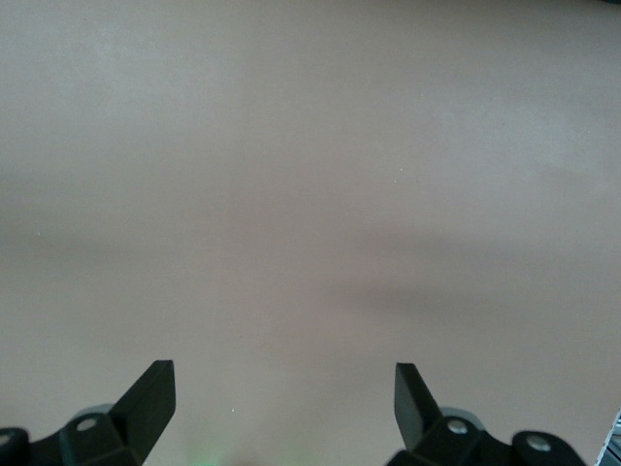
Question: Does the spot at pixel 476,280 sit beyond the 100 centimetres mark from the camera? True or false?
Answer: false

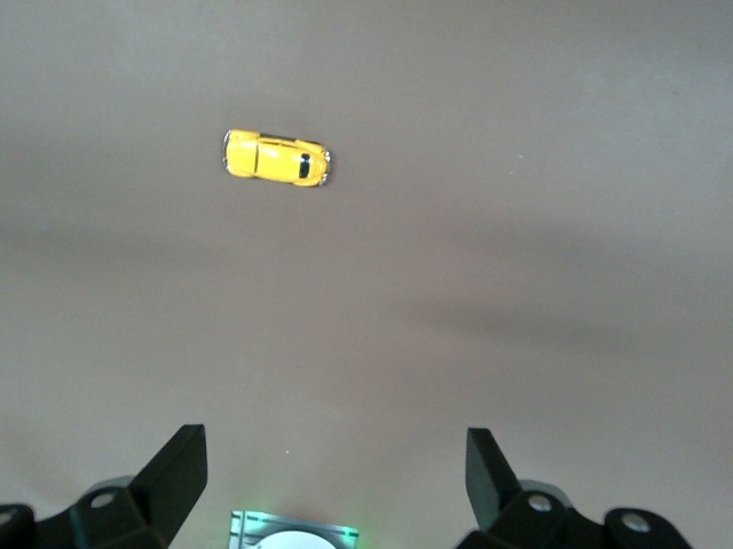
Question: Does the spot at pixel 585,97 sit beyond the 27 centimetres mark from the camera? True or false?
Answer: true

